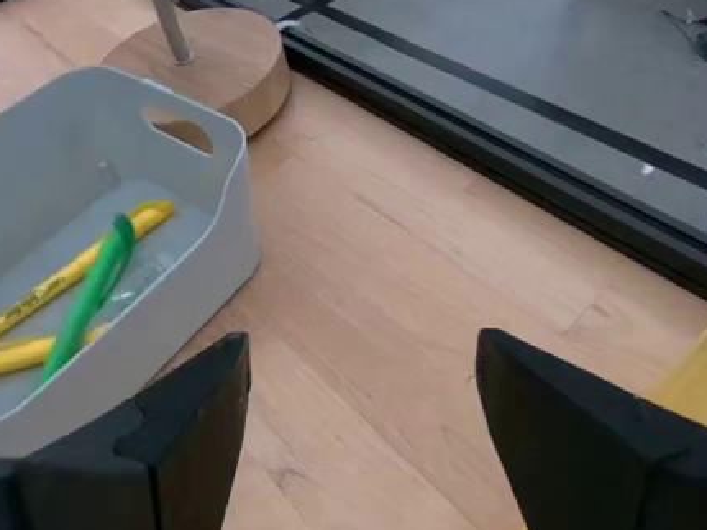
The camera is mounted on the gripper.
What's the camera depth reading for the spot at 317,468? Use feet. Number only.
Answer:
0.7
Which sits further from the lens, the spot at 678,268 or the spot at 630,68?
Answer:
spot at 630,68
Tell me the distance from the camera to the spot at 322,227. Use feet. Number only.
Answer:
1.0
Say how far the spot at 322,227 is from the spot at 678,268. Use feet. Number only.
Answer:
0.6
Please tell me the depth of the spot at 533,63 as seen from the camera. Use feet. Number only.
Answer:
6.3
From the camera, how far is the spot at 438,41? Use feet. Number only.
Answer:
6.7
What is the depth value of the spot at 622,86? Use feet. Number only.
Answer:
5.9
